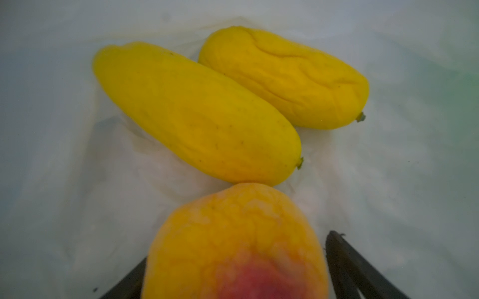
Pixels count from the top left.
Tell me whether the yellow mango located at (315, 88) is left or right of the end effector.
Right.

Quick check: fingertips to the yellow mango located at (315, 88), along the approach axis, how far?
39 mm.

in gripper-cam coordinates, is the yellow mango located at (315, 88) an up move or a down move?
Up.

